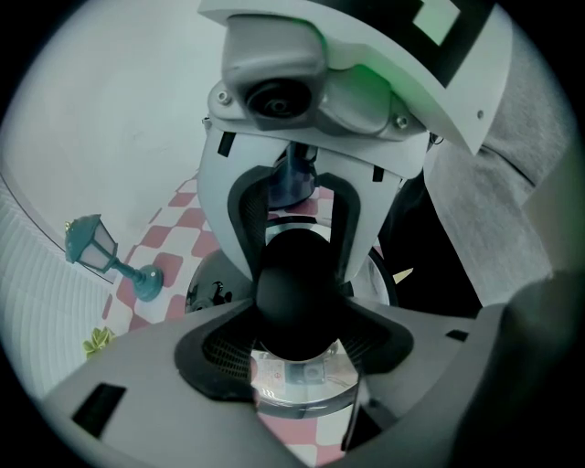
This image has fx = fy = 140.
What depth does the camera see the knob seen at (x=294, y=303) at (centimeters)? Reply in plain English.
Answer:
Relative to the camera, the knob seen at (x=294, y=303) sits at a depth of 8.0 cm.
What distance is the point at (x=242, y=293) from the camera at (centimeters)? Reply in plain English.
Answer:
The point at (x=242, y=293) appears at a camera distance of 10.5 cm.
Tell me which of the point at (x=239, y=253) and the point at (x=385, y=130) sits nearer to the lens. Reply in plain English.
Answer:
Depth-wise, of the point at (x=239, y=253) and the point at (x=385, y=130), the nearer is the point at (x=385, y=130).
